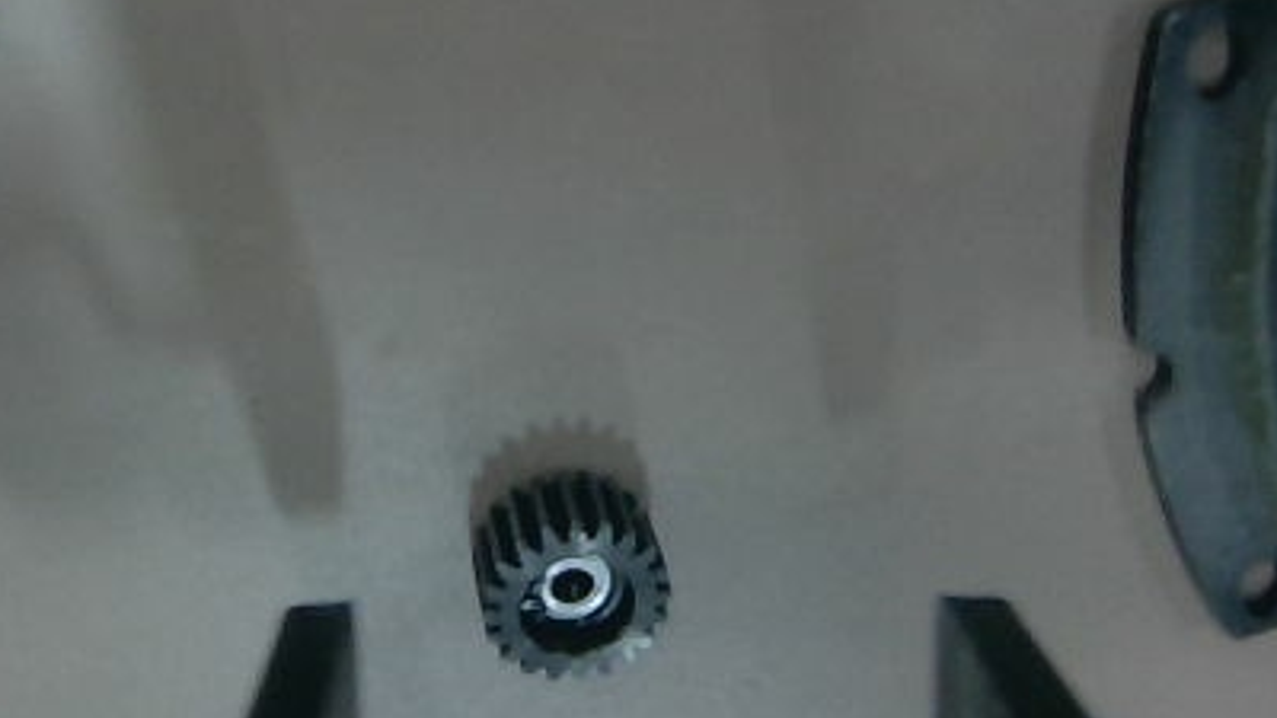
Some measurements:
Prompt: What's the depth of the gear at (573, 575) in this frame?
Response: 17.1 cm

Prompt: Can I get the width of the gear at (573, 575)?
Response: 2.1 cm

